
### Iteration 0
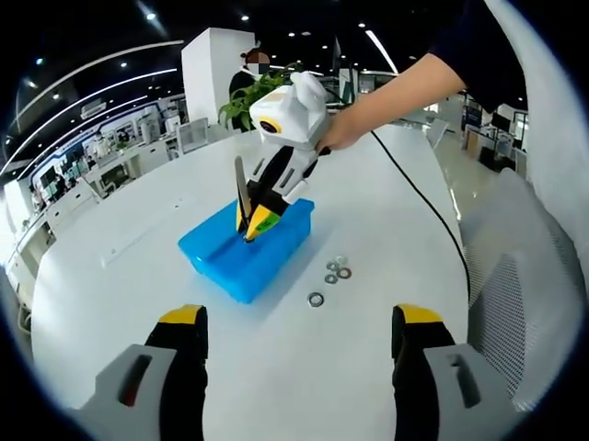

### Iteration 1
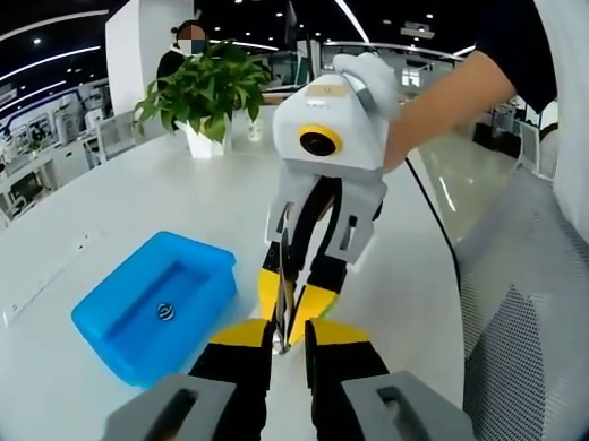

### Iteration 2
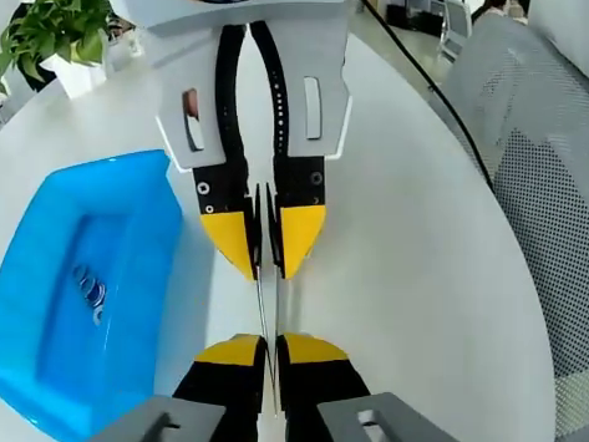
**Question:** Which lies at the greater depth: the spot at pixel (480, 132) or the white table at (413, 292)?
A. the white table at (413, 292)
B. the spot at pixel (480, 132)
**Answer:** B

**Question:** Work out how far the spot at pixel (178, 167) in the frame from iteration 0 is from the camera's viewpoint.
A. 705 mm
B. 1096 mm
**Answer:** A

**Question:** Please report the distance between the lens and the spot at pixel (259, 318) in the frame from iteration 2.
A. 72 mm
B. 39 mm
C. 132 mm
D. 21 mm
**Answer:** C

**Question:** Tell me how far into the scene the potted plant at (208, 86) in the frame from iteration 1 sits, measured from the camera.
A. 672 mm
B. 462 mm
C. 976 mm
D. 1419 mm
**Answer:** B

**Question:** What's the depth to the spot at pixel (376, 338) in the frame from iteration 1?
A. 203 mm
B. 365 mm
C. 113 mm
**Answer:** A

